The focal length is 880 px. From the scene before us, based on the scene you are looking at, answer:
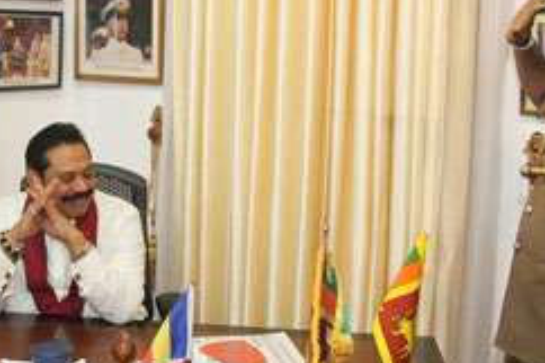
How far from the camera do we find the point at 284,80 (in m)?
3.26

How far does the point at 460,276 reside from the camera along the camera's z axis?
3.13m

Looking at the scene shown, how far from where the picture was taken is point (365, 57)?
3.14 m

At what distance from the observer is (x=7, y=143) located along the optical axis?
386cm

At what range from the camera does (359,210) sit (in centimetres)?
321

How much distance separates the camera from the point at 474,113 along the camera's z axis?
10.2ft

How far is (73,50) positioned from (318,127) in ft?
4.56

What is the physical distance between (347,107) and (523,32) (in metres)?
0.82

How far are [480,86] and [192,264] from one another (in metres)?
1.27

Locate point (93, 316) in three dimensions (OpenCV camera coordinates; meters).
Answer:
(-0.54, 0.41, 2.62)

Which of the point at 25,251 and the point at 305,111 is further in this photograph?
the point at 305,111

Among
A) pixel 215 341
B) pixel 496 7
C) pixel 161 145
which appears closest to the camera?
pixel 215 341

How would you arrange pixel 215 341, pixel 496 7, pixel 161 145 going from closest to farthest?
1. pixel 215 341
2. pixel 496 7
3. pixel 161 145

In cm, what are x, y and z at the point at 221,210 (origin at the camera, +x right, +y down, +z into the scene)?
(-20, 11, 342)

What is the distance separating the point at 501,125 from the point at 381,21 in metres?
0.54

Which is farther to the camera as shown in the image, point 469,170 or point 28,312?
point 469,170

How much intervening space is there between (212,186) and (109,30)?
964mm

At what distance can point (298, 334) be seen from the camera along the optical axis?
239 centimetres

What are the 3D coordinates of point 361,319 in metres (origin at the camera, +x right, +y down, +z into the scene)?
(0.32, 0.50, 3.24)

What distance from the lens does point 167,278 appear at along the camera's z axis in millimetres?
3600

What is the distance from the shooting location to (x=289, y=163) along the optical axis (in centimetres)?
329

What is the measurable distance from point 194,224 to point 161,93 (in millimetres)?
683
